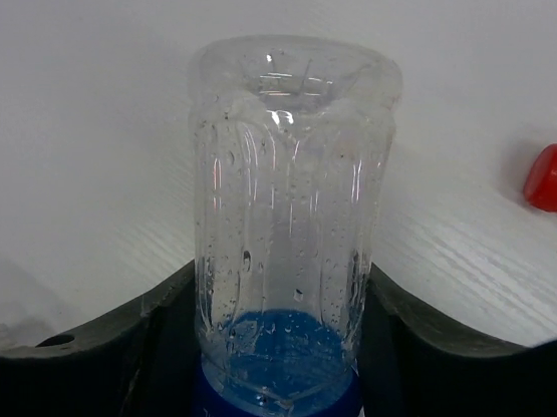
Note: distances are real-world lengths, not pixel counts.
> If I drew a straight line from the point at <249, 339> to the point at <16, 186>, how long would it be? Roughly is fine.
The point at <249, 339> and the point at <16, 186> sit about 7 inches from each other.
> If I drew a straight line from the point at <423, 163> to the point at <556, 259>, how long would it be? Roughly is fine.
The point at <423, 163> and the point at <556, 259> sit about 3 inches from each other.
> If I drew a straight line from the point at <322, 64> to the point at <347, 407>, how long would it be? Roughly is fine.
The point at <322, 64> and the point at <347, 407> sit about 6 inches from each other.
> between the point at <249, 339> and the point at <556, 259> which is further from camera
Comparing how far the point at <249, 339> and the point at <556, 259> are from the camera, the farther is the point at <556, 259>.
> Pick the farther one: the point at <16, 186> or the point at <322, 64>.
Comparing how far the point at <16, 186> and the point at <322, 64> are from the camera, the farther is the point at <16, 186>.
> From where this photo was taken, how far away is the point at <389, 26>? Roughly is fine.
The point at <389, 26> is at a depth of 7 inches.
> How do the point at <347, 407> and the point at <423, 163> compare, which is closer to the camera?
Between the point at <347, 407> and the point at <423, 163>, the one closer to the camera is the point at <347, 407>.
